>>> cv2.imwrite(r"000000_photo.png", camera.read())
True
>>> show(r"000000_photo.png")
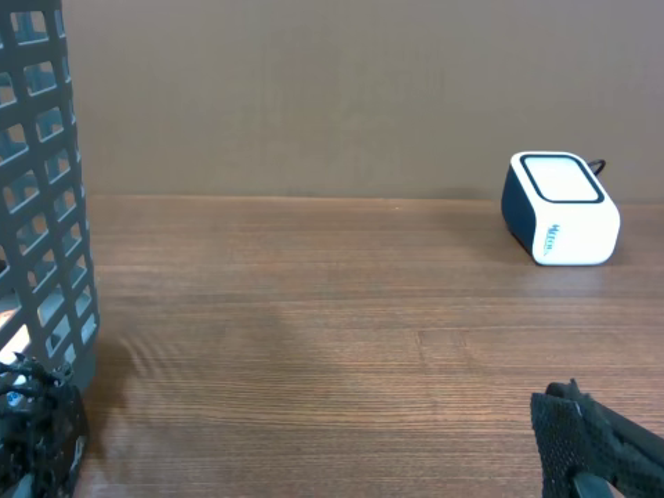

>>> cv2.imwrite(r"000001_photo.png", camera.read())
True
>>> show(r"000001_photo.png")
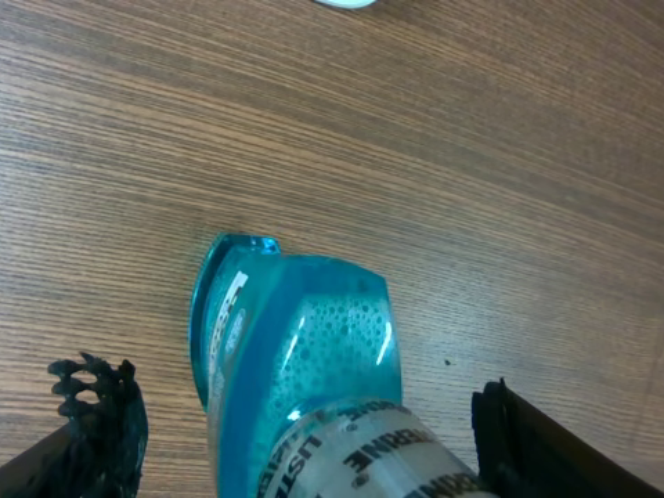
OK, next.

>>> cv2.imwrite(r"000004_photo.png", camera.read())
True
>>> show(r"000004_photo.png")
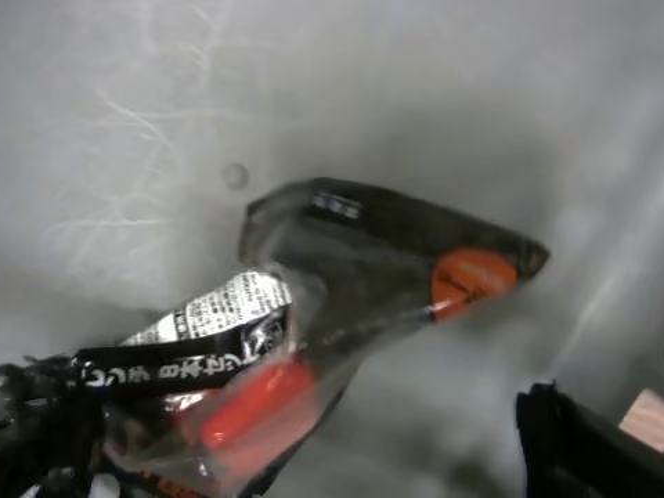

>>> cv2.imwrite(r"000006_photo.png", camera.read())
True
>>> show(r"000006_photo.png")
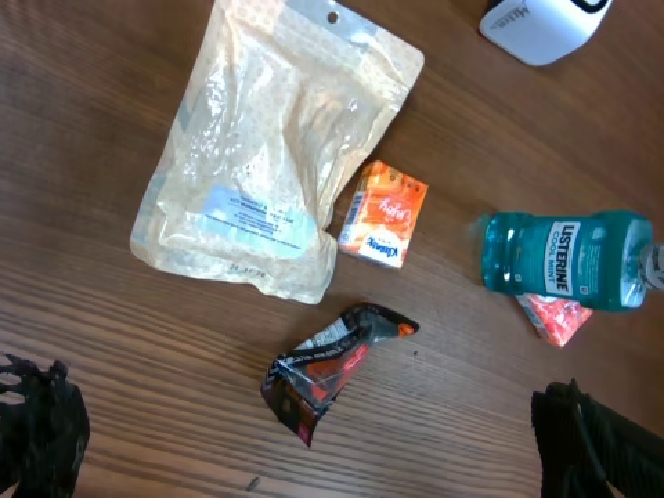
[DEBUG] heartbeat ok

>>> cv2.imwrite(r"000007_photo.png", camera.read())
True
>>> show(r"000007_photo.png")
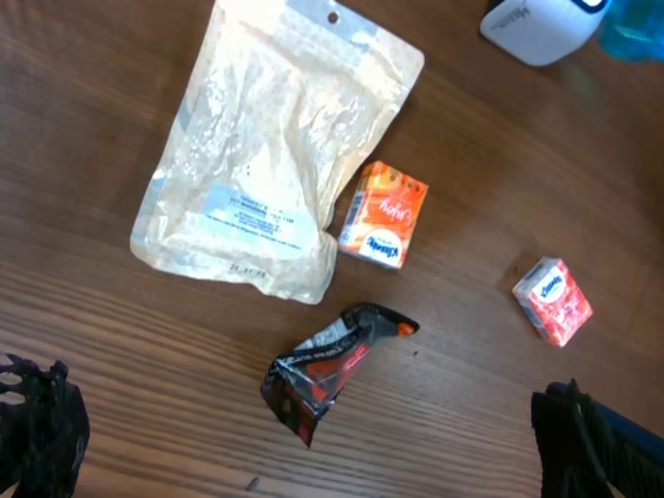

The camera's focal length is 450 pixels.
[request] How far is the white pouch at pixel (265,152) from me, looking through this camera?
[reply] Roughly 12.3in
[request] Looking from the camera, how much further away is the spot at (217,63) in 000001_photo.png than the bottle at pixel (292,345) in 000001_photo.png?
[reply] Roughly 4.3in
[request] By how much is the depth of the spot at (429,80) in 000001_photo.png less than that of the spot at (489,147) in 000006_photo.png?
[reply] 7.6in
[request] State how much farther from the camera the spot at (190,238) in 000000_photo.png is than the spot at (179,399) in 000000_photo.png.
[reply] Roughly 7.8in
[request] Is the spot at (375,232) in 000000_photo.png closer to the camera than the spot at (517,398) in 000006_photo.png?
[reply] Nope
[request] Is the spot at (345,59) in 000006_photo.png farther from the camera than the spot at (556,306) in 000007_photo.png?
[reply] Nope
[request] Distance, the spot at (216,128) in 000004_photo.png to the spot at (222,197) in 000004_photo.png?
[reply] Roughly 0.7in
